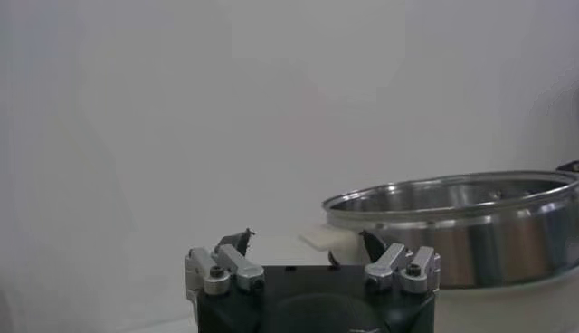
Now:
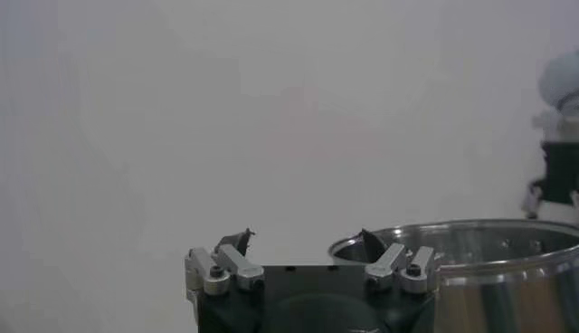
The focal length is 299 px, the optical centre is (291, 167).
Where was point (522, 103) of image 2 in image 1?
[520, 59]
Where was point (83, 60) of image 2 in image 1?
[63, 19]
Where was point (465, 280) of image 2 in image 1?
[454, 222]
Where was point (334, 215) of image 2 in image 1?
[329, 176]
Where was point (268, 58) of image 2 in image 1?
[258, 15]
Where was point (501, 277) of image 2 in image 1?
[488, 218]
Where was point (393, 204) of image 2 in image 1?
[388, 163]
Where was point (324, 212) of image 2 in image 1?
[319, 173]
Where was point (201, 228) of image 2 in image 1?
[197, 191]
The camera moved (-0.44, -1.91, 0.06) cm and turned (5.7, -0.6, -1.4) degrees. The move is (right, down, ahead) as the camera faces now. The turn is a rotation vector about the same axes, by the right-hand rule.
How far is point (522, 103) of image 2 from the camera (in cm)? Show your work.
Match in image 1: (520, 59)
Lens distortion: small
Corrected for the turn = (520, 59) rotated by (-5.7, 0.6, 1.4) degrees = (520, 96)
Disparity in y = 96 − 103 = -7 px, too small to triangulate
Depth by eye ≈ 75.9 cm
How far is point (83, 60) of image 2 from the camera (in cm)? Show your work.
Match in image 1: (63, 19)
Lens distortion: small
Corrected for the turn = (63, 19) rotated by (-5.7, 0.6, 1.4) degrees = (81, 50)
Disparity in y = 50 − 60 = -10 px
Pixels from centre = 50 − 167 = -117 px
Depth = (focal length × move down − pixels from centre × move ahead) / disparity = (299 × (-1.91) − (-117) × 0.06) / (-10) = (-571.09 − (-7.02)) / (-10) = -564.07 / (-10) = 56.4 cm
